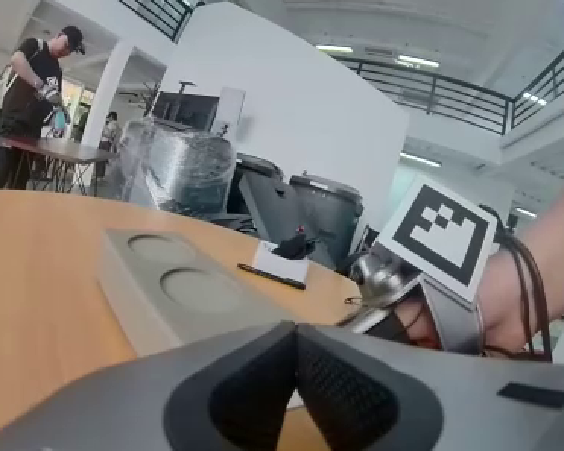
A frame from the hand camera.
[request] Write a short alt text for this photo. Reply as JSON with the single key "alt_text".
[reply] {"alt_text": "Wrist-camera view of a wooden table with a pale block, a black pen and a hand beside a square black-and-white marker, in a large white room."}
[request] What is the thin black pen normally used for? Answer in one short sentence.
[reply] It is normally used for writing or drawing.
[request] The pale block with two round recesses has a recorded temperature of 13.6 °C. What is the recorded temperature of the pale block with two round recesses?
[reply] 13.6 °C
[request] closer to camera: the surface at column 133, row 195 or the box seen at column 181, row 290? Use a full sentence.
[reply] Comparing the surface at column 133, row 195 and the box seen at column 181, row 290, the smaller distance from the camera belongs to the box seen at column 181, row 290.
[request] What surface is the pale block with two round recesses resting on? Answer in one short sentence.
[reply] It is resting on a light brown wooden tabletop.
